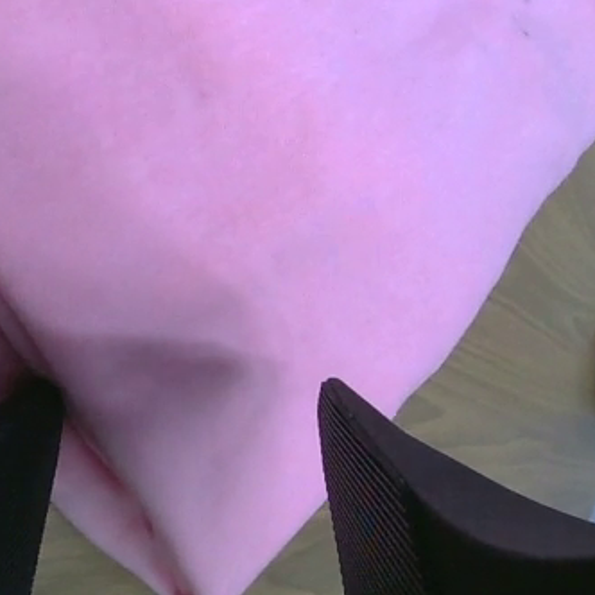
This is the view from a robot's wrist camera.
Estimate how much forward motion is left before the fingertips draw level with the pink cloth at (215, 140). 0.030 m
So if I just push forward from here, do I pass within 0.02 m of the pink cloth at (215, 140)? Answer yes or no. No
